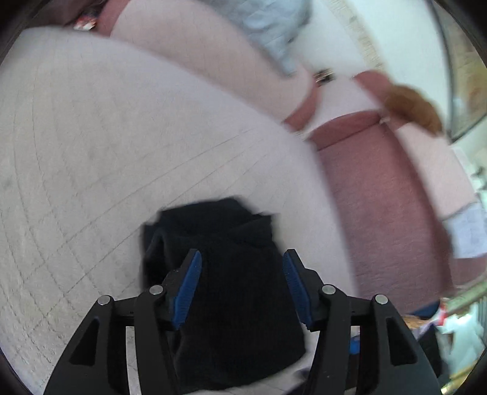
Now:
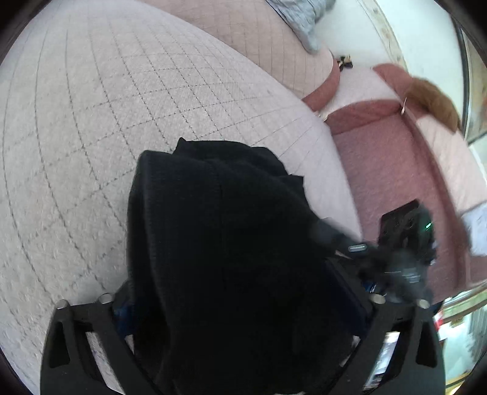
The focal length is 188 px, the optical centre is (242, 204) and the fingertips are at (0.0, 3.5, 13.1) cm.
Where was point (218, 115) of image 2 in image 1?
[190, 173]
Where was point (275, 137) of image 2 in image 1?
[246, 177]
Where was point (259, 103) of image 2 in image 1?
[232, 145]
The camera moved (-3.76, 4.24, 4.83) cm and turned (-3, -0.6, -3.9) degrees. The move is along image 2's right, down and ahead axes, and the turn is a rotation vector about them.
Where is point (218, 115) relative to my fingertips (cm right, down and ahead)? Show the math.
In image 1: (190, 173)
Lens distortion: too large to triangulate
Estimated depth ≈ 19.9 cm
Right of the camera ≈ -2.8 cm
Down from the camera ≈ -10.3 cm
From the fingertips = (right, down, depth) - fingertips = (-2.8, -10.3, 19.9) - (0.0, 3.5, 13.1) = (-2.8, -13.8, 6.8) cm
Between the fingers? no
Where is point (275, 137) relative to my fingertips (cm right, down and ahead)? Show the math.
In image 1: (246, 177)
Lens distortion: too large to triangulate
Estimated depth ≈ 27.1 cm
Right of the camera ≈ 5.1 cm
Down from the camera ≈ -10.3 cm
From the fingertips = (right, down, depth) - fingertips = (5.1, -10.3, 27.1) - (0.0, 3.5, 13.1) = (5.1, -13.8, 14.0) cm
Between the fingers? no
